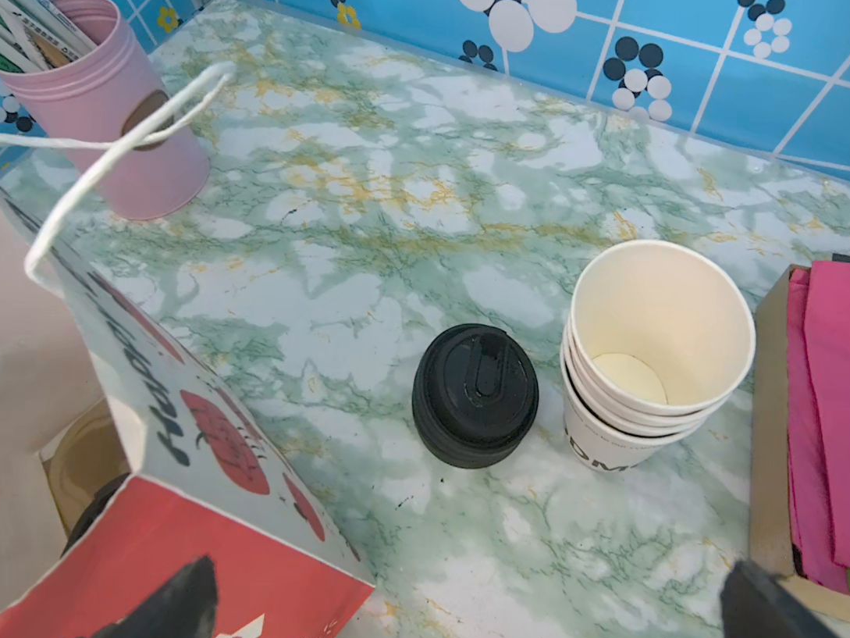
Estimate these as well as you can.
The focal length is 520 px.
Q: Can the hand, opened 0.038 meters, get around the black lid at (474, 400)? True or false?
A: false
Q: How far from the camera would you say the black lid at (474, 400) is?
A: 0.351 meters
